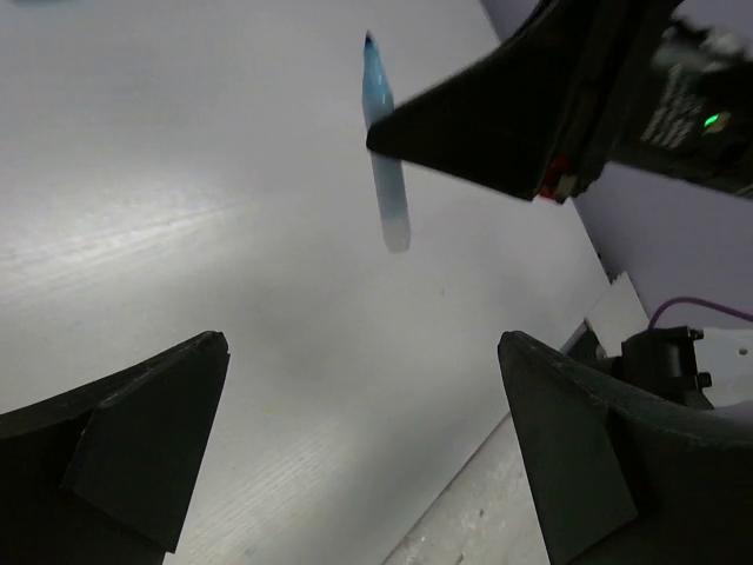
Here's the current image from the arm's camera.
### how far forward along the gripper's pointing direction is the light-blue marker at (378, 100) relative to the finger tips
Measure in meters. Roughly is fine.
Around 0.11 m forward.

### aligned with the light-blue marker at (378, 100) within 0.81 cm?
Nope.

